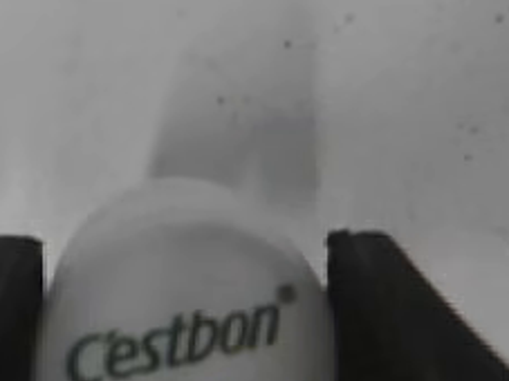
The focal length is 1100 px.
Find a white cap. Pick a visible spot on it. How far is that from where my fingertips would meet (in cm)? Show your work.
Where the fingertips would meet: pixel (189, 319), depth ≈ 12.1 cm
White cap: pixel (184, 357), depth ≈ 10.4 cm
Ahead = object depth − fingertip depth = 10.4 − 12.1 = -1.7 cm
Right of the fingertips ≈ 0.0 cm
Down from the fingertips ≈ 0.0 cm
Distance = √(ahead² + right² + down²) = √((-1.7)² + 0.0² + 0.0²) = 1.7 cm
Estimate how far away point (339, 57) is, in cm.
11.9
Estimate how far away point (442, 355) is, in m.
0.091
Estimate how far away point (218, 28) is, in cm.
11.9
